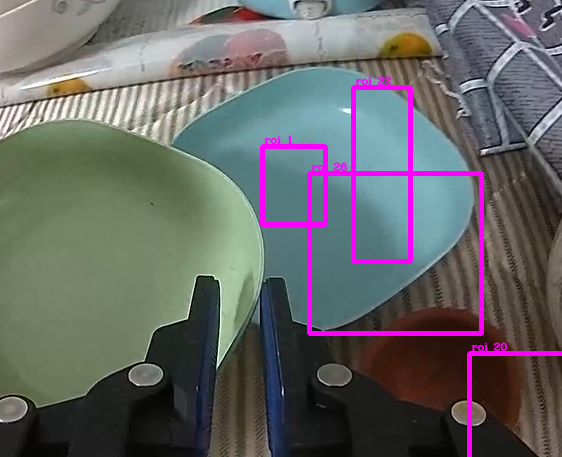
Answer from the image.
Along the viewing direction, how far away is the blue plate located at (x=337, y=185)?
23.5 centimetres.
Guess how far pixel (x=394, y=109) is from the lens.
23.5 centimetres.
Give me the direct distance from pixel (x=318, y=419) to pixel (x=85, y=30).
32.4 centimetres.
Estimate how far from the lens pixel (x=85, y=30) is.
28.7 centimetres.
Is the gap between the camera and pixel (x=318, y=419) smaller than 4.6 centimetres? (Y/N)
N.
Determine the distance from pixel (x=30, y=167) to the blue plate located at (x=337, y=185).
15.6 centimetres.
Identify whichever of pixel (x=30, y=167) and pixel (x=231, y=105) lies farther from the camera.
Pixel (x=231, y=105).
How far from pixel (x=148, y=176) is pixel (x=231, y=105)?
9.6 centimetres.
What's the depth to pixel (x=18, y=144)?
16.3 centimetres.
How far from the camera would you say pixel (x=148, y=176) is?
16.5 centimetres.
